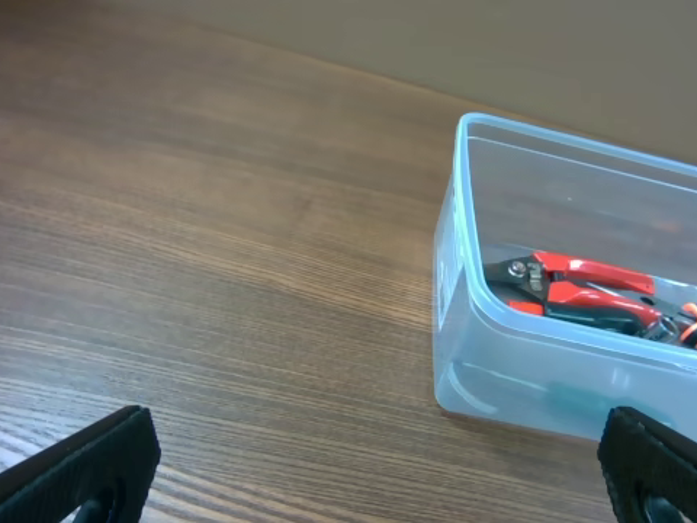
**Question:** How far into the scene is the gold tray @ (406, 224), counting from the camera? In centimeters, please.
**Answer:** I can't find the gold tray in this picture.

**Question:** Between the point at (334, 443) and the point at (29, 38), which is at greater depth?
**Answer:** It's the point at (29, 38).

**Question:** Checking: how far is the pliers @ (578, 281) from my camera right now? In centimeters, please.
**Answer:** 35.1 cm.

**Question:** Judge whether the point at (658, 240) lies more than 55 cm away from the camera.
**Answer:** no

